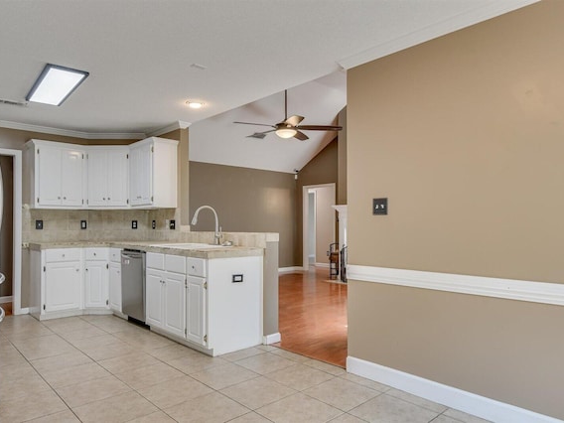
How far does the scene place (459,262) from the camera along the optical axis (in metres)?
2.46

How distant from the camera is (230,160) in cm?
829

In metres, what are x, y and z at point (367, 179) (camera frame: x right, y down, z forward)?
(0.64, -0.24, 2.97)

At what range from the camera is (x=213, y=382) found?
2.92m

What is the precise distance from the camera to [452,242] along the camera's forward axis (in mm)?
2491

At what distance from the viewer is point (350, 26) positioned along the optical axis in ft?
8.34

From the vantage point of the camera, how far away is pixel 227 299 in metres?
3.57

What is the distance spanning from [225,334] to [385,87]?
7.98 feet

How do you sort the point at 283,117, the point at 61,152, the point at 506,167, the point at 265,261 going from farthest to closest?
the point at 283,117 > the point at 61,152 > the point at 265,261 > the point at 506,167

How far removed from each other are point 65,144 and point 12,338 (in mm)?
2461

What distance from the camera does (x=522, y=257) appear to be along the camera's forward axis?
2.19 meters

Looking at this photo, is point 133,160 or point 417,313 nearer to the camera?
point 417,313

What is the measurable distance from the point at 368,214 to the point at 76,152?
4246 mm

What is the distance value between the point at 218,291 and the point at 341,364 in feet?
3.93

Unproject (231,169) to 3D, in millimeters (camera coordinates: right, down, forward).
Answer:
(-1054, -892, 8500)

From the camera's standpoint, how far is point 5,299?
6.03 m

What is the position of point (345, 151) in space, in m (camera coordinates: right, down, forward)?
(1.23, -1.17, 7.76)

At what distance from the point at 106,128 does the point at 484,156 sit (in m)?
4.83

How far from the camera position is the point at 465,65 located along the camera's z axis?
244cm

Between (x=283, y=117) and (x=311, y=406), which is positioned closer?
(x=311, y=406)

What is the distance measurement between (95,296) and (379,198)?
398 centimetres

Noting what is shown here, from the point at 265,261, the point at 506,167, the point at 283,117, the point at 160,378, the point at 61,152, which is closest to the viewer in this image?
the point at 506,167

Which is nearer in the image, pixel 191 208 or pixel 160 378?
pixel 160 378
